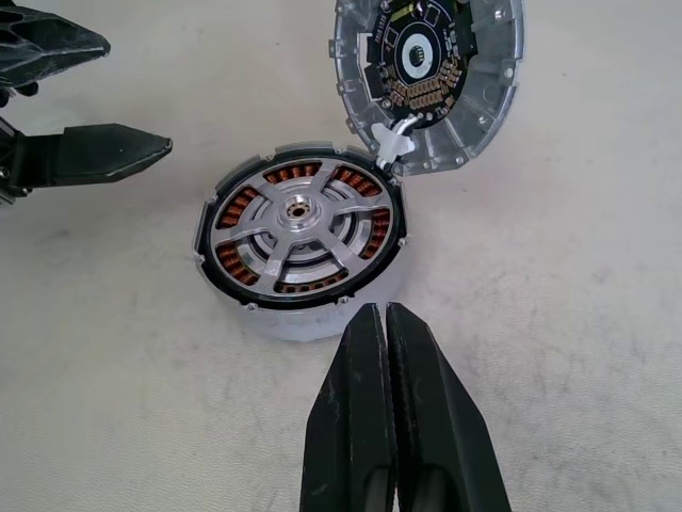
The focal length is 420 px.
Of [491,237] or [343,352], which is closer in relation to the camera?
[343,352]

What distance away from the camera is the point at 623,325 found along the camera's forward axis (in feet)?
0.533

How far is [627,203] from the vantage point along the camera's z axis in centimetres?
19.5

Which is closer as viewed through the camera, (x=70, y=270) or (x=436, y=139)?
(x=436, y=139)

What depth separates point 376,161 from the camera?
191 millimetres

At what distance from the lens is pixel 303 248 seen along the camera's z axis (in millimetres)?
172

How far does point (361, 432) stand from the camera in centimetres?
6.3

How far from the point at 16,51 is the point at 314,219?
118 mm

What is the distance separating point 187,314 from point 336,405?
0.446ft

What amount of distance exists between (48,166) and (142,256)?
5.7 centimetres

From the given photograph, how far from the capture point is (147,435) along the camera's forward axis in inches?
6.13

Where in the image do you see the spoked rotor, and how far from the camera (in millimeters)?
[299, 226], 172 millimeters

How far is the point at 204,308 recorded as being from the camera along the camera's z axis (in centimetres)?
19.0

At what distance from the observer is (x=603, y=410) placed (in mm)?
148

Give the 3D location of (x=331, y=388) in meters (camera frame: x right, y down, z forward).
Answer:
(-0.001, 0.023, 0.074)

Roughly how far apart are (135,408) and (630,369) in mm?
187

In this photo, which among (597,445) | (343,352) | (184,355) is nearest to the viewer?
(343,352)

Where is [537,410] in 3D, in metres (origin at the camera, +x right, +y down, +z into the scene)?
(0.072, 0.056, 0.150)
